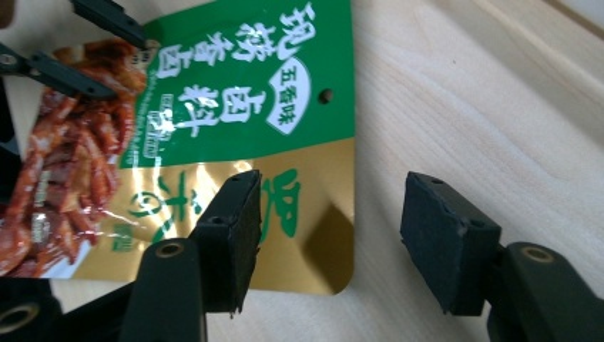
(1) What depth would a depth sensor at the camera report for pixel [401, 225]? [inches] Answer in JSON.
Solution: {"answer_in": 4.8}
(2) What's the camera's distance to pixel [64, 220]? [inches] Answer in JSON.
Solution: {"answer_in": 7.0}
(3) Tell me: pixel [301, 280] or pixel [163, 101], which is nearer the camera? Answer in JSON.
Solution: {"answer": "pixel [301, 280]"}
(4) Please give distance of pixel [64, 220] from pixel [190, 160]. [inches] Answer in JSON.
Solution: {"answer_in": 3.4}
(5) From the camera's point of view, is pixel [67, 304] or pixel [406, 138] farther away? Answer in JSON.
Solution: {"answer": "pixel [67, 304]"}
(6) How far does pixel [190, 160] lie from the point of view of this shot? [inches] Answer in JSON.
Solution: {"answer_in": 6.3}
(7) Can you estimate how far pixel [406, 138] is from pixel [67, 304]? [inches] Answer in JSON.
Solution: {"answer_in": 7.9}
